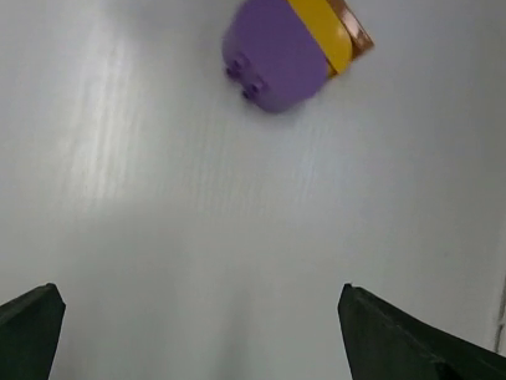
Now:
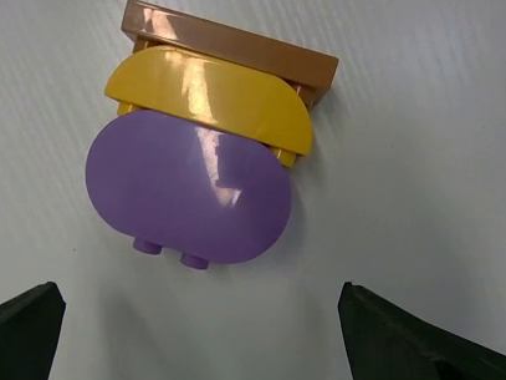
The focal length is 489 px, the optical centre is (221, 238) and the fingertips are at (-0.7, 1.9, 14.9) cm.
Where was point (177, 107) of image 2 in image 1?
[297, 8]
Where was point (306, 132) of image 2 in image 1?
[344, 64]
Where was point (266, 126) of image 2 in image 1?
[330, 47]
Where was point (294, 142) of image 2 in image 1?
[337, 64]
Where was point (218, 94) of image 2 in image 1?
[318, 17]
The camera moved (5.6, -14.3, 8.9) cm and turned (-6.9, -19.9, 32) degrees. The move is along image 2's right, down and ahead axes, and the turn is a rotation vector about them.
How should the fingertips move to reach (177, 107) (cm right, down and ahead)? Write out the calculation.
In image 1: (297, 8)
Lens distortion: small
Corrected for the turn = (297, 8) rotated by (6.9, 19.9, -32) degrees = (311, -143)
Shift in y = -143 - 107 = -250 px
Pixels from centre = -143 - 238 = -381 px
Depth = (focal length × move down - pixels from centre × move ahead) / shift = (489 × (-14.3) - (-381) × 8.9) / (-250) = (-6992.7 - (-3390.9)) / (-250) = -3601.8 / (-250) = 14.4 cm
Right of the camera = (x - centre x) × depth / focal length = (177 - 221) × 14.4 / 489 = -1.3 cm
Down from the camera = (y - centre y) × depth / focal length = (107 - 238) × 14.4 / 489 = -3.9 cm
Offset = (right, down, depth) - fingertips = (-1.3, -3.9, 14.4) - (-0.7, 1.9, 14.9) = (-0.6, -5.8, -0.5) cm
Between the fingers? no
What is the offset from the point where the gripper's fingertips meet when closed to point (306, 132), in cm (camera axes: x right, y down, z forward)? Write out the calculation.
In image 1: (344, 64)
Lens distortion: small
Corrected for the turn = (344, 64) rotated by (6.9, 19.9, -32) degrees = (394, -129)
Shift in y = -129 - 132 = -261 px
Pixels from centre = -129 - 238 = -367 px
Depth = (focal length × move down - pixels from centre × move ahead) / shift = (489 × (-14.3) - (-367) × 8.9) / (-261) = (-6992.7 - (-3266.3)) / (-261) = -3726.4 / (-261) = 14.3 cm
Right of the camera = (x - centre x) × depth / focal length = (306 - 221) × 14.3 / 489 = 2.5 cm
Down from the camera = (y - centre y) × depth / focal length = (132 - 238) × 14.3 / 489 = -3.1 cm
Offset = (right, down, depth) - fingertips = (2.5, -3.1, 14.3) - (-0.7, 1.9, 14.9) = (3.2, -5.0, -0.6) cm
Between the fingers? no
